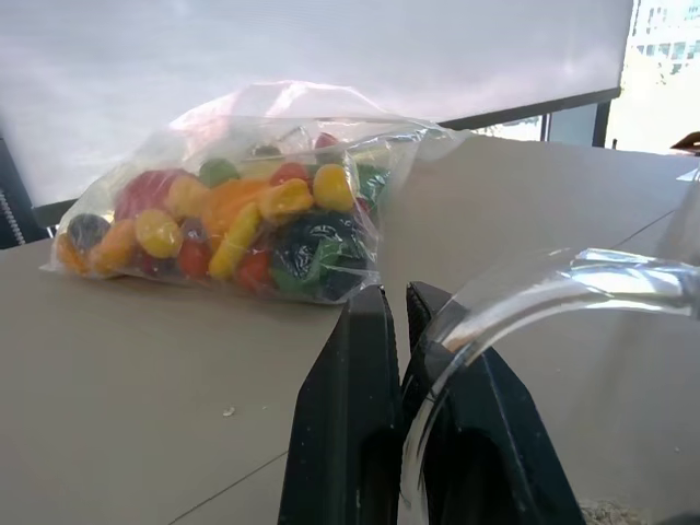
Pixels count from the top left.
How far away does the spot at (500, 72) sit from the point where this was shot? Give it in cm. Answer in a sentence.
The estimated depth of the spot at (500, 72) from the camera is 86.7 centimetres.
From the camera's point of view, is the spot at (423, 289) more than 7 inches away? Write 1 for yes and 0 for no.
0
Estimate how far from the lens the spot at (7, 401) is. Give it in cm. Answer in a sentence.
Measured from the camera, the spot at (7, 401) is 20.1 centimetres away.
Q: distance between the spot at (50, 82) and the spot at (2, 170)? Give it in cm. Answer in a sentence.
The distance separating the spot at (50, 82) and the spot at (2, 170) is roughly 12.2 centimetres.
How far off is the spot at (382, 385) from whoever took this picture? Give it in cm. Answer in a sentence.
Measured from the camera, the spot at (382, 385) is 6.3 centimetres away.
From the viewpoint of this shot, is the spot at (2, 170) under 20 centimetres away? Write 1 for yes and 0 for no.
0
